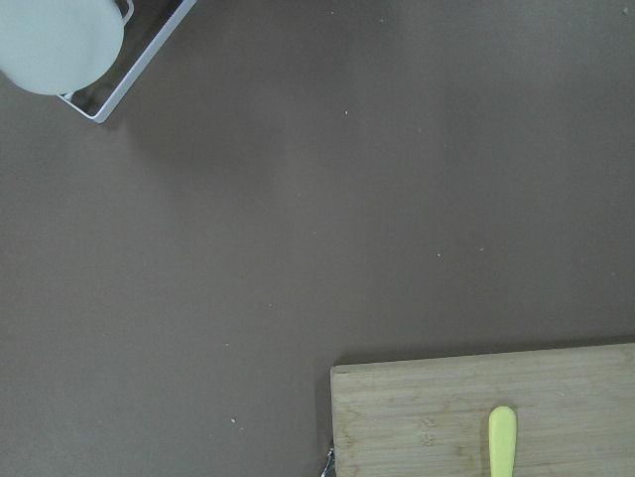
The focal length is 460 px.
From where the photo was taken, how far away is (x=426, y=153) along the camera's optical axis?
370 millimetres

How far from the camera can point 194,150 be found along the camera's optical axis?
35.8 cm

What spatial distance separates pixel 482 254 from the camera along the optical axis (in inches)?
14.76

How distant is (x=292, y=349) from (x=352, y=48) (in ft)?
0.796

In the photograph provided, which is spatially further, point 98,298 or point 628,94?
point 628,94

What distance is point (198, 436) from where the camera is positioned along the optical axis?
36.2 cm

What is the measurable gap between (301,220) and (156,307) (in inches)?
5.17

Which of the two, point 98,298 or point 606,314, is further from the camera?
point 606,314

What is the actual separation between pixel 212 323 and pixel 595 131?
348mm

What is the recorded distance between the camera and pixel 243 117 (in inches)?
14.18

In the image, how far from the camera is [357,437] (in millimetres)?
354

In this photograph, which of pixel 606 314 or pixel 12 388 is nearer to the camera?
pixel 12 388

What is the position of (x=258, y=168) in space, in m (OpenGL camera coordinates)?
(-0.047, 0.057, -0.362)

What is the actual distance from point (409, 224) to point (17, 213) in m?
0.303

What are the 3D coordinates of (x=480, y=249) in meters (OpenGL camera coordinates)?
(0.132, -0.007, -0.375)

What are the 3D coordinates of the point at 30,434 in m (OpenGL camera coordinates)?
(-0.221, -0.149, -0.353)

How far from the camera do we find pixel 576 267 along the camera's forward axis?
381mm

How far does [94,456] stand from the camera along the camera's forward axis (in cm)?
35.6

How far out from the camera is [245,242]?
362 mm

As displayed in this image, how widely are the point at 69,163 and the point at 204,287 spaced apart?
139mm

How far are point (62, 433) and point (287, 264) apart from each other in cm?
21.7
